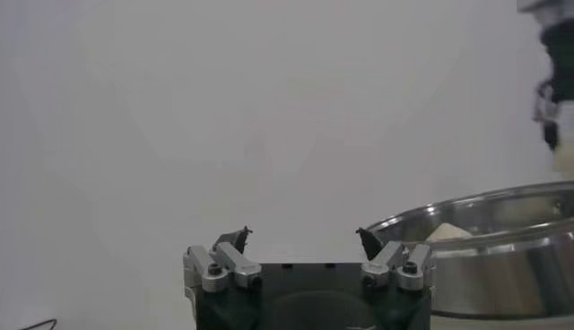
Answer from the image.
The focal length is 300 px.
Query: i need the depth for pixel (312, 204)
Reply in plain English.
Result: 648 mm or so.
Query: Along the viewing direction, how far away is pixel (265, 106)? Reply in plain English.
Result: 638 mm or so.
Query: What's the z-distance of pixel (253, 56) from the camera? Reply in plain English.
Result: 635 mm from the camera.
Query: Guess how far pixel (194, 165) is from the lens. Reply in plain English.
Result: The depth is 624 mm.
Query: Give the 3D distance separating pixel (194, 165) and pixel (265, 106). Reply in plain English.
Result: Around 198 mm.
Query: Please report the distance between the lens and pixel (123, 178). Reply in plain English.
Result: 610 mm.
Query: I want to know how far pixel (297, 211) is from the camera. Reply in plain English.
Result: 644 mm from the camera.
